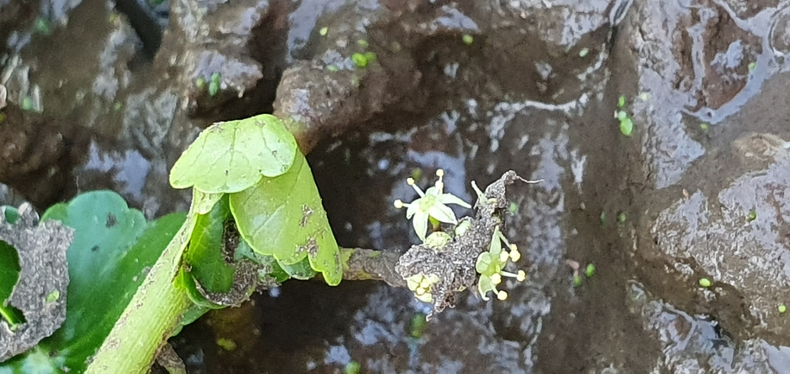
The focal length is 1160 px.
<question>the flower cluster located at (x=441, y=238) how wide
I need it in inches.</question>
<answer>0.4in</answer>
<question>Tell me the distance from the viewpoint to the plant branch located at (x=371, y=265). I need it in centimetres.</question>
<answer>8.5cm</answer>
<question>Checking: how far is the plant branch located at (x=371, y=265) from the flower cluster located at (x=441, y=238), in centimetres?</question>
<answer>0.9cm</answer>
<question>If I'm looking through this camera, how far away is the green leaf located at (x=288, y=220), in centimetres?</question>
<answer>7.7cm</answer>
